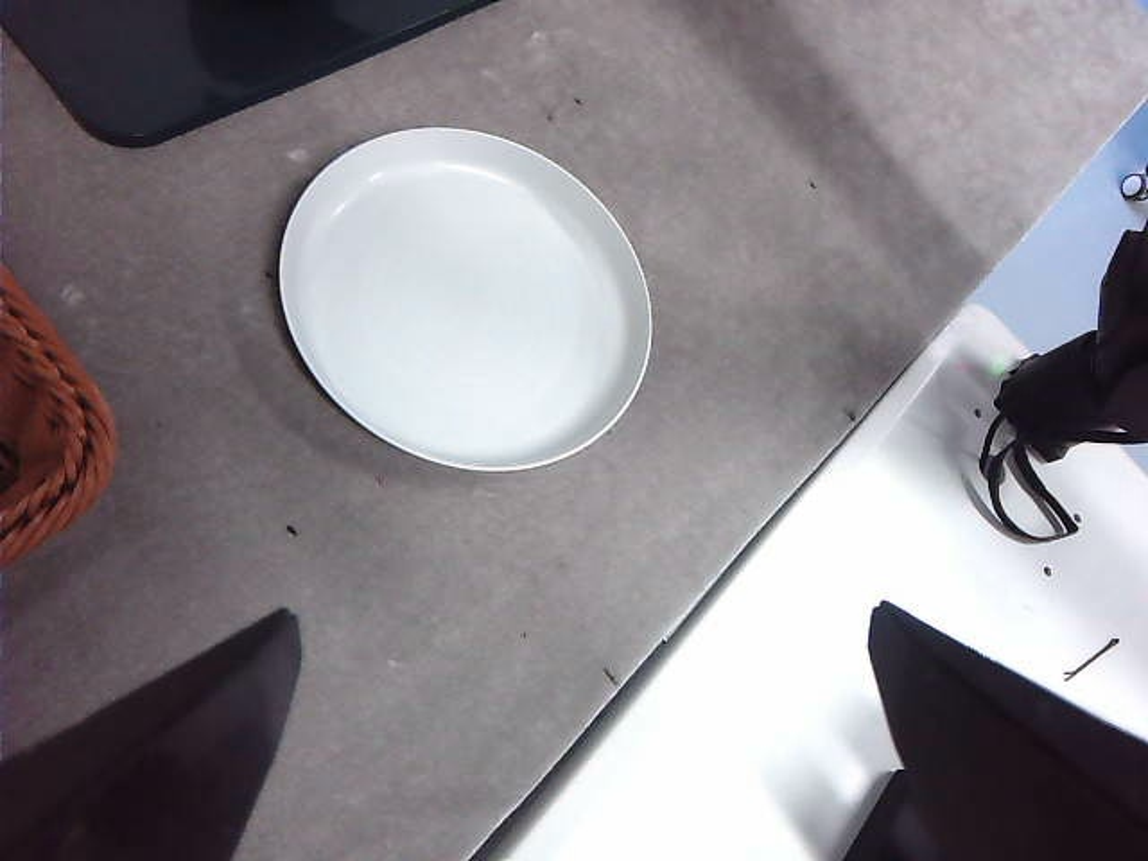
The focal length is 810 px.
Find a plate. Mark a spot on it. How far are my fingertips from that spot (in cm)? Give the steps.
Where the fingertips would meet: at (594, 627), depth ≈ 12.3 cm
Plate: at (467, 295), depth ≈ 41.6 cm
Forward = object depth - fingertip depth = 41.6 - 12.3 = 29.3 cm
Right of the fingertips ≈ -6.3 cm
Down from the fingertips ≈ -9.9 cm
Total distance = sqrt(forward^2 + right^2 + down^2) = sqrt(29.3^2 + (-6.3)^2 + (-9.9)^2) = 31.6 cm
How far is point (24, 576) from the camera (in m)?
0.312
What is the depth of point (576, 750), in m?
0.369
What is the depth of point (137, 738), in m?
0.086
